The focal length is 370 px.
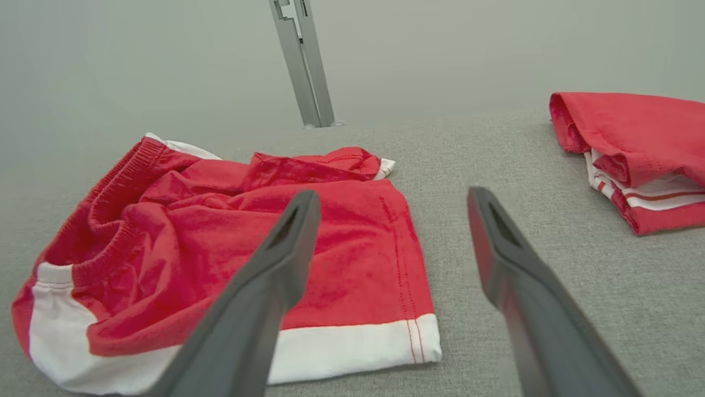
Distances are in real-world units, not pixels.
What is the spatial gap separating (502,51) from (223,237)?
65.2 cm

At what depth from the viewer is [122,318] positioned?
0.217m

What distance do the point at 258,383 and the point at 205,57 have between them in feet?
2.740

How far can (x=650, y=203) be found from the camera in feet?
0.801

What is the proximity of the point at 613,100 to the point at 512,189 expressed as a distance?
0.155 meters

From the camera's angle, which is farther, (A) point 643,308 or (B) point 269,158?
(B) point 269,158

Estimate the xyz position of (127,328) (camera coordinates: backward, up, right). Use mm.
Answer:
(-216, -71, -123)

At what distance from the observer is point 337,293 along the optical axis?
24.3 centimetres

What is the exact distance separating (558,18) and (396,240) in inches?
25.06

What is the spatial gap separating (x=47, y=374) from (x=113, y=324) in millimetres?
46

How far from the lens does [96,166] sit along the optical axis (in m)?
0.506

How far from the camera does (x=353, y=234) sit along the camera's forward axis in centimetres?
27.5

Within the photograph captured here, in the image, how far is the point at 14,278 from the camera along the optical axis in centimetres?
32.9

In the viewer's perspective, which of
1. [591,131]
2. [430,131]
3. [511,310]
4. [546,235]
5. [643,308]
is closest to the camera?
[511,310]

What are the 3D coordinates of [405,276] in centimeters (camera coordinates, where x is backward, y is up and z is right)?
(-23.7, -4.9, 3.5)

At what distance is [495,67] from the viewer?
711 mm

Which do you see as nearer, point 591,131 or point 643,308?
point 643,308

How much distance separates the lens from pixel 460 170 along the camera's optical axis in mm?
338

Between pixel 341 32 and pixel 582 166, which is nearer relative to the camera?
pixel 582 166

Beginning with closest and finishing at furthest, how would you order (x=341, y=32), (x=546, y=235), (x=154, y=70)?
(x=546, y=235), (x=341, y=32), (x=154, y=70)

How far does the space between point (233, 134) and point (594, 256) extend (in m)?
0.797

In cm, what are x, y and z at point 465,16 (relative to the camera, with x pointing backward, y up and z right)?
(-66.4, 34.5, 21.7)

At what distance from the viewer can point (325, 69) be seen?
0.764 meters
